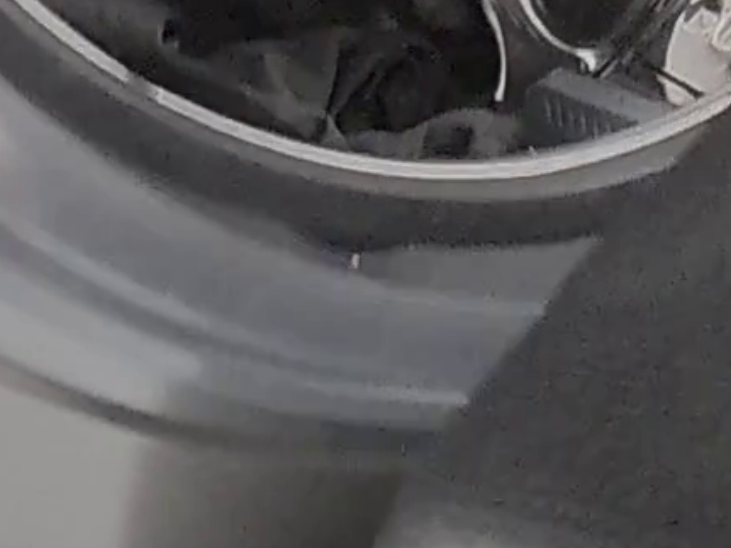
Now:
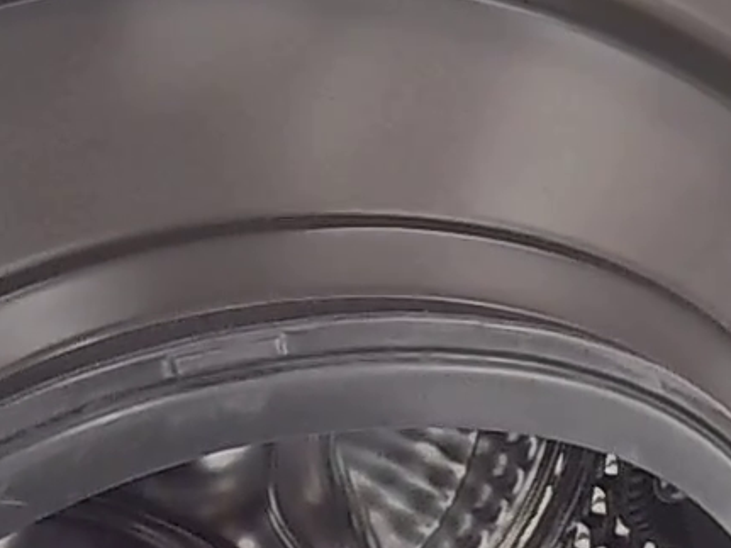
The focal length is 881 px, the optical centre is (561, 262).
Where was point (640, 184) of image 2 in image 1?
out of view
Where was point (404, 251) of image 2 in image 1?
out of view
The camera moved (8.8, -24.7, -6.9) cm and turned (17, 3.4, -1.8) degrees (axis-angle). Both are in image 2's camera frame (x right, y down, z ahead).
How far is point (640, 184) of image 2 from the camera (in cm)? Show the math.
In image 1: out of view, so can't triangulate
Depth by eye: about 18.6 cm
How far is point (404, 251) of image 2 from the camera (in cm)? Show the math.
In image 1: out of view, so can't triangulate
Depth by eye: about 16.5 cm
